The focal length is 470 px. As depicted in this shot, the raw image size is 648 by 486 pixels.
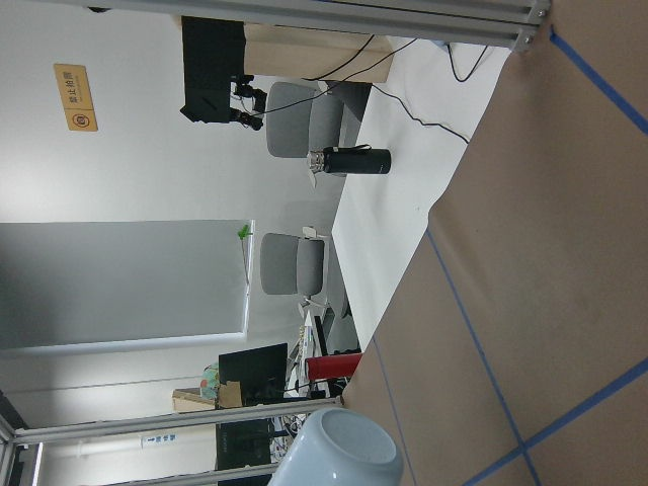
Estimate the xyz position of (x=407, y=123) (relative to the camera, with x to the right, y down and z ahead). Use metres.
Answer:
(0.208, -0.300, 1.185)

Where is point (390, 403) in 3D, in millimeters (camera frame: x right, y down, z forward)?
(149, 372, 1075)

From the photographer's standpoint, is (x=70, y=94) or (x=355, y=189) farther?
(x=70, y=94)

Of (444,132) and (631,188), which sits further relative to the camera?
(444,132)

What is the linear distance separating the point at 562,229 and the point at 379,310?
889 mm

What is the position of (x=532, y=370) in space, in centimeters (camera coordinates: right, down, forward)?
(26.6, 16.6, 60.3)

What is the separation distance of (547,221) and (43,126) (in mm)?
2818

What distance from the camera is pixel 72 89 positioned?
2498mm

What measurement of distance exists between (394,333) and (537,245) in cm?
50.6

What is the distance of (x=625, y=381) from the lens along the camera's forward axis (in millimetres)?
468

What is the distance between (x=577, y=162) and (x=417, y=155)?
628 millimetres

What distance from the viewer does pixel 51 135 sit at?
2655 mm

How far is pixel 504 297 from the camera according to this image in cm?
65.2

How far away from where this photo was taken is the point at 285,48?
1.19 metres

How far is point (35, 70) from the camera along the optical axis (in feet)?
7.85

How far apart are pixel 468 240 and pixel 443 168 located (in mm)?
315

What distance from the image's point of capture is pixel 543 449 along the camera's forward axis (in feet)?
1.92

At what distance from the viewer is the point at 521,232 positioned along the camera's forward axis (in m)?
0.61

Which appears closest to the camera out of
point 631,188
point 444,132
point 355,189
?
point 631,188

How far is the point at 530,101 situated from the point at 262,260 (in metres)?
2.62

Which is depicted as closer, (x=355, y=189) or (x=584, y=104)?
(x=584, y=104)

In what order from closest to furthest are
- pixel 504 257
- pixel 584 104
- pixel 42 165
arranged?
1. pixel 584 104
2. pixel 504 257
3. pixel 42 165

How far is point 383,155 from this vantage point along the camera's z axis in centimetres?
128.3
